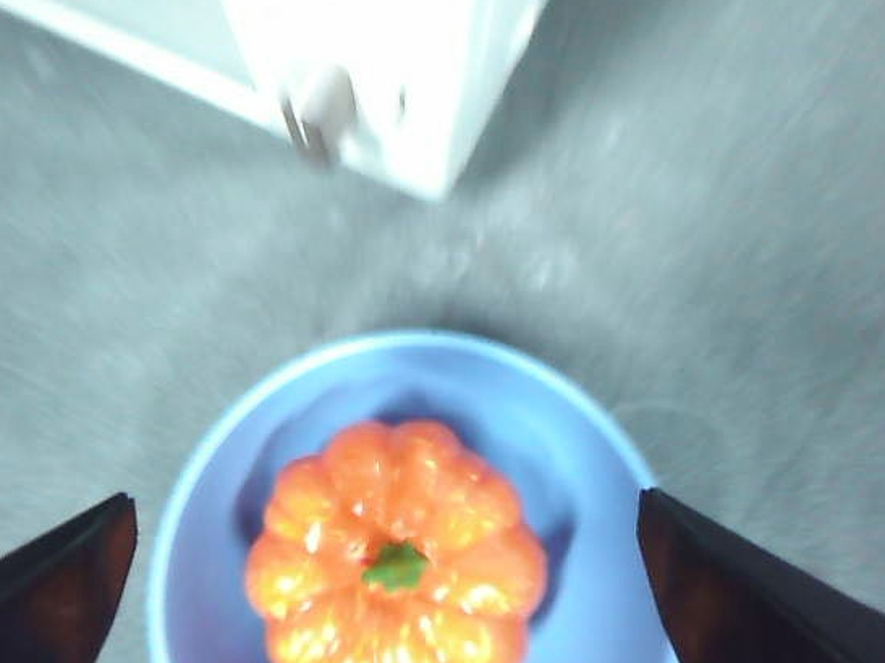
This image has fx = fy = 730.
Query: State whether the pumpkin lies to the right or left of the bowl seen at <220, 472> as seen in the image.
Result: right
Query: In the photo, compared with the bowl seen at <220, 472>, is the pumpkin down or up?
Result: down
Query: moving the gripper 170 mm forward: do the fingertips end up past the bowl seen at <220, 472>? Yes or no?
Result: yes
Query: In the direction the gripper is pointing, would moving 20 mm leave the fingertips short of the pumpkin? Yes or no?
Result: yes
